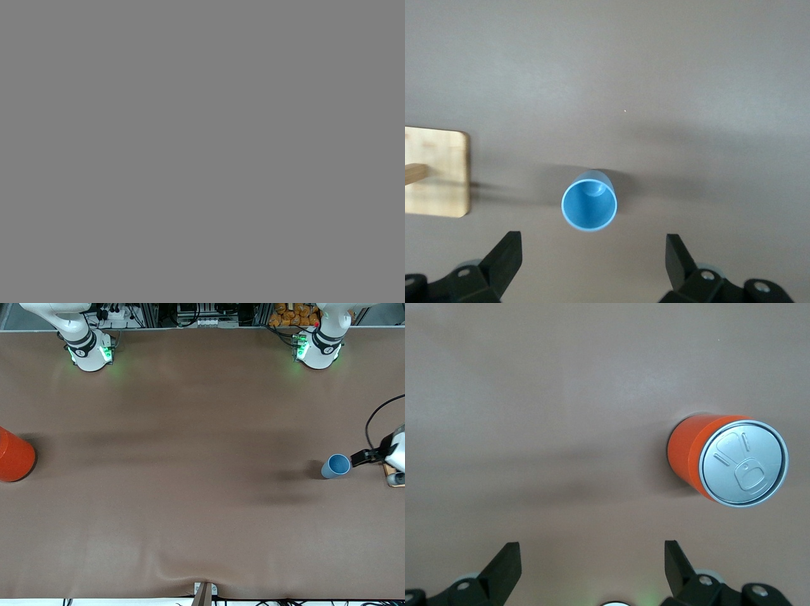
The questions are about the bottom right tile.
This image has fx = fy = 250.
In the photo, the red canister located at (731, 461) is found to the right of the gripper.
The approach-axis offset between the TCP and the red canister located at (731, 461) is 11.1in.
